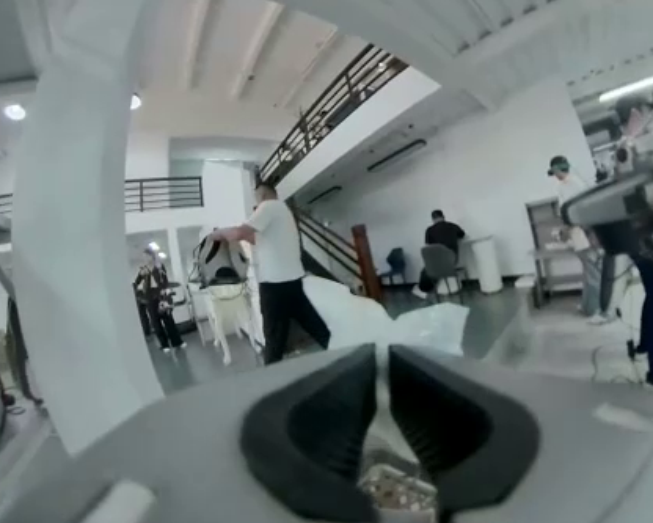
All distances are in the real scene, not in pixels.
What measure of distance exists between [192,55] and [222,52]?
28.99 inches

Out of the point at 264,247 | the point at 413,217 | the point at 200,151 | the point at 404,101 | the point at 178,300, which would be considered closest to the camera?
the point at 264,247

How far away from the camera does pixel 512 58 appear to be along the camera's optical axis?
4.949ft

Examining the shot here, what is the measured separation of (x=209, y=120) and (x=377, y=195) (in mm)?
5394

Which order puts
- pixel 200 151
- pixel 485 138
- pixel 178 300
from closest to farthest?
pixel 485 138
pixel 178 300
pixel 200 151

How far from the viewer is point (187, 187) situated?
6.06 meters

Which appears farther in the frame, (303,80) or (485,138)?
(303,80)

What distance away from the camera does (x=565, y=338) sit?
1.49 m

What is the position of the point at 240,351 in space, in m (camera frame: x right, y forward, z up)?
(-1.118, 3.028, -1.162)

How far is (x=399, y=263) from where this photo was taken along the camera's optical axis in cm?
430.1

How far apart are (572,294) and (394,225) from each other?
3.15 meters

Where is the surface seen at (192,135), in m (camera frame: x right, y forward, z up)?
(-3.877, 5.812, 3.355)

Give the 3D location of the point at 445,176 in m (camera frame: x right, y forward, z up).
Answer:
(1.873, 3.304, 1.345)

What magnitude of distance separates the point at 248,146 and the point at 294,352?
6.95 m

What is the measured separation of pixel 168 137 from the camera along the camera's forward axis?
5447 millimetres

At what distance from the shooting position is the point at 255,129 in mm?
6621

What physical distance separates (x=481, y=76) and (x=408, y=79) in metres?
0.83

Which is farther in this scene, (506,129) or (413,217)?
(413,217)

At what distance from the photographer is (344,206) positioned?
541.1 cm

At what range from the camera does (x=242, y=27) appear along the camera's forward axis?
12.368ft

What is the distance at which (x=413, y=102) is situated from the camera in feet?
6.98

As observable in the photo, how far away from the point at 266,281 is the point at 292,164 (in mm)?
4296

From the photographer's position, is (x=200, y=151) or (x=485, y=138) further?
(x=200, y=151)
